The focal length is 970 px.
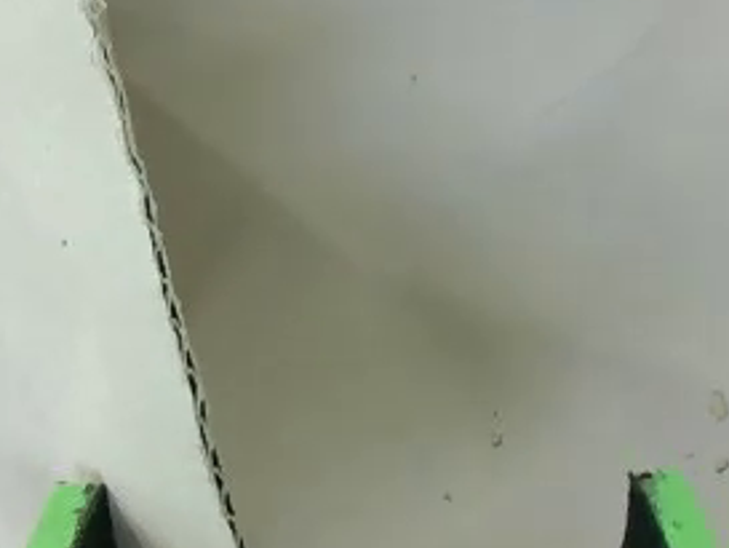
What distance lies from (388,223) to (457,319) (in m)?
0.04

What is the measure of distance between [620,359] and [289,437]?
0.361 ft

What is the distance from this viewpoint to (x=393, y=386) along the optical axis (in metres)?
0.31

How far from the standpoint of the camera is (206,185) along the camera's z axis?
306 mm

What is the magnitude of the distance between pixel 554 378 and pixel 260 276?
0.325 ft

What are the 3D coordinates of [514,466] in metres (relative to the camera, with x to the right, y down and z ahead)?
(0.049, 0.063, 0.311)

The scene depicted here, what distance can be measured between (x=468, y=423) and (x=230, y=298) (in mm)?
87

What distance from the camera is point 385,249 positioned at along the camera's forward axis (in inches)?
11.96

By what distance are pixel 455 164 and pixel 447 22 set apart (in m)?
0.04

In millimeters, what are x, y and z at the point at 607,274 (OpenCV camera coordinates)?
(76, 1, 297)

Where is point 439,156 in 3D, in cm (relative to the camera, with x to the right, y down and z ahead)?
(2.3, -3.6, 29.6)

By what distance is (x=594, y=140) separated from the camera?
29.0 cm

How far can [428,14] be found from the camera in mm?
289

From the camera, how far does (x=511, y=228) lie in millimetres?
298

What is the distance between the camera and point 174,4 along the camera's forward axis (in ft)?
0.97

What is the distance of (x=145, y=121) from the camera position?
1.001 ft

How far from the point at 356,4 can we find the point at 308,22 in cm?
1.6

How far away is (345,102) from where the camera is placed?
0.30m
